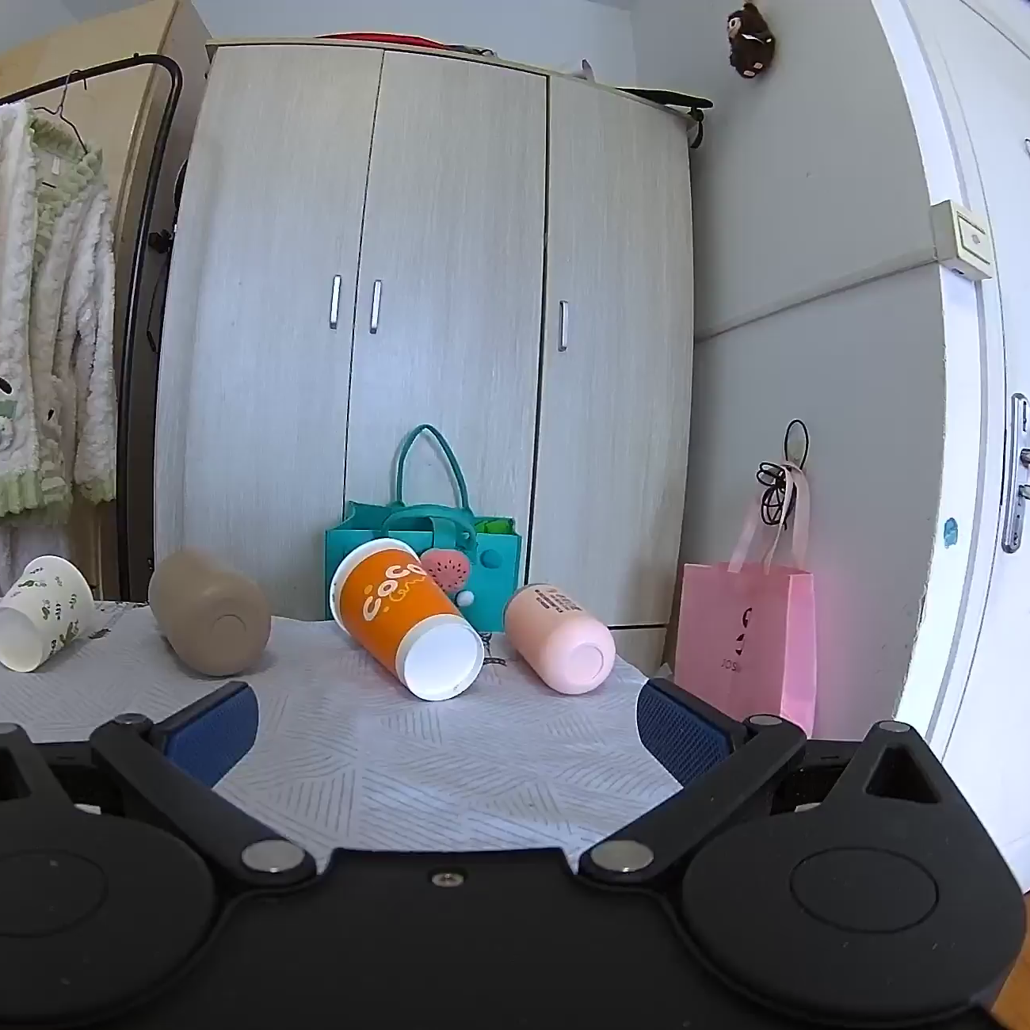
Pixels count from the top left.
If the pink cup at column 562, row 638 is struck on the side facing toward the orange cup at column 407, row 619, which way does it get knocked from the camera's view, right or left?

Right

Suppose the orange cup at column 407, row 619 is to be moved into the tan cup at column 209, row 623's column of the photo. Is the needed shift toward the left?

Yes

